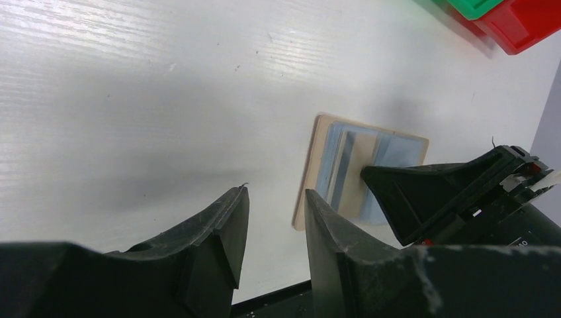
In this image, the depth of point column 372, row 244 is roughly 7.7 cm.
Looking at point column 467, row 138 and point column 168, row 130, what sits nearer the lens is point column 168, row 130.
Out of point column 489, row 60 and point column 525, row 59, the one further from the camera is point column 525, row 59.
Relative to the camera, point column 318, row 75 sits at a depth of 23.2 cm.
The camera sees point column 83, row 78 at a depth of 14.8 cm.
